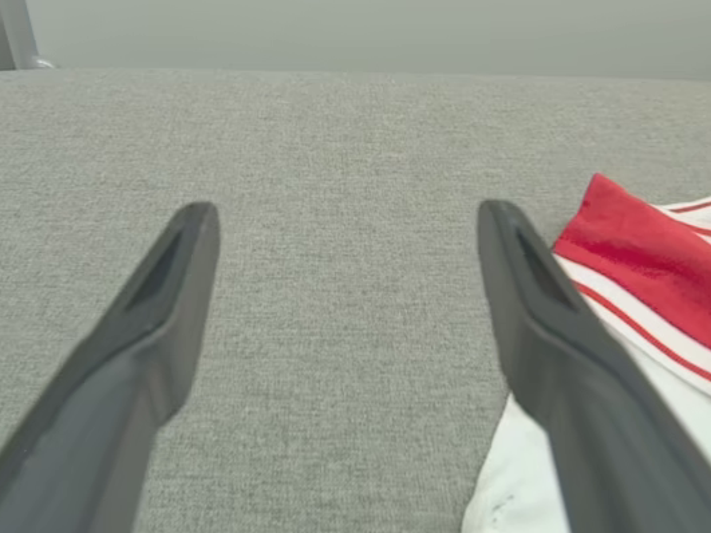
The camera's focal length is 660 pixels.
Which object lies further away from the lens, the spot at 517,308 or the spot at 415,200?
The spot at 415,200.
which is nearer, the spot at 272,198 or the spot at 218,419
The spot at 218,419.
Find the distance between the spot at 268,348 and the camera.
24.2 centimeters.
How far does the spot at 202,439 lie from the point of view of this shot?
21.5 centimeters.
